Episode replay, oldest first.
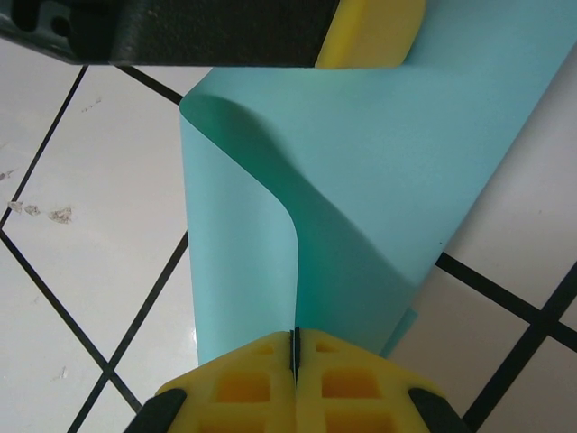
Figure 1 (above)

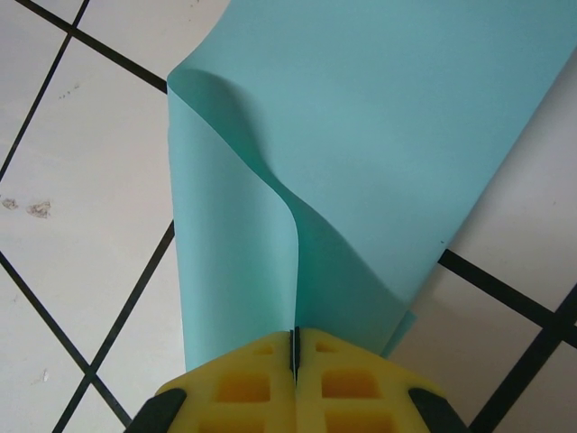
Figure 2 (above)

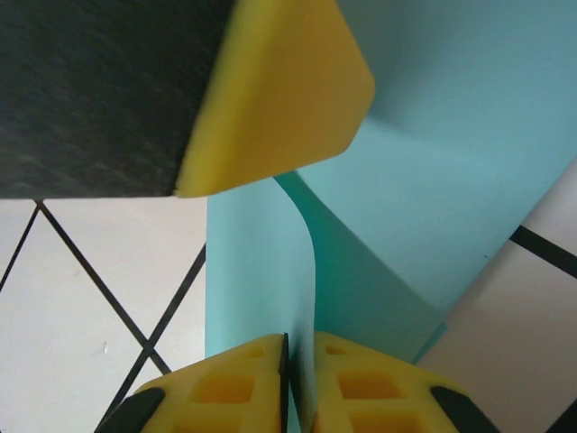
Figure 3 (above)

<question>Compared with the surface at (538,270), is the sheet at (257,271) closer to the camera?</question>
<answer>No</answer>
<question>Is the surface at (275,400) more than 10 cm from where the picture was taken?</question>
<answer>No</answer>
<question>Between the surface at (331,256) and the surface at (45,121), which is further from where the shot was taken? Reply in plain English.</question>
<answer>The farther one is the surface at (331,256).</answer>
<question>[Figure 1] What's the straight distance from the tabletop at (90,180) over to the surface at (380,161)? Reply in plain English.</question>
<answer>Looks like 12.3 cm.</answer>
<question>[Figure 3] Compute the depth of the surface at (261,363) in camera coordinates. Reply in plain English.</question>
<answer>Maybe 7.3 cm.</answer>
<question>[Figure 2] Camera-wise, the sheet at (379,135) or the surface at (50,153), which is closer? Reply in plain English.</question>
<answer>The closer one is the sheet at (379,135).</answer>
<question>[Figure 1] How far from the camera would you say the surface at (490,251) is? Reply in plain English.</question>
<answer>I'd say 8.9 cm.</answer>
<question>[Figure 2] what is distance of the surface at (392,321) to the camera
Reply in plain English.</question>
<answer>Looks like 8.8 cm.</answer>
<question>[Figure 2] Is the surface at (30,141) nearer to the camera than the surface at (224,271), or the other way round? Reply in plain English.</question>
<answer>It's the surface at (224,271).</answer>
